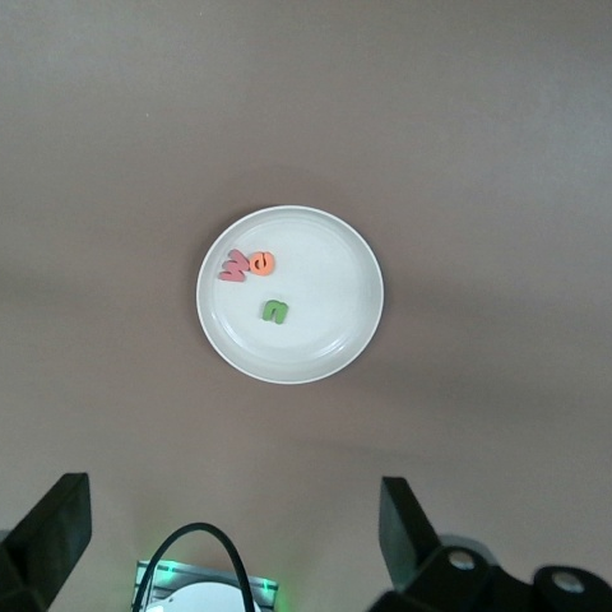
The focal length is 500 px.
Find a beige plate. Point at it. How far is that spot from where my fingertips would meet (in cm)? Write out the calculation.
Where the fingertips would meet: pixel (239, 487), depth ≈ 16.4 cm
Beige plate: pixel (339, 325), depth ≈ 55.1 cm
Ahead = object depth − fingertip depth = 55.1 − 16.4 = 38.7 cm
Right of the fingertips ≈ 8.6 cm
Down from the fingertips ≈ -4.0 cm
Total distance = √(ahead² + right² + down²) = √(38.7² + 8.6² + (-4.0)²) = 39.8 cm
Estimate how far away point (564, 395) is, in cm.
58.0
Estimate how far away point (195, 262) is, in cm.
53.7
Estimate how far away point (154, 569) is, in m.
0.675
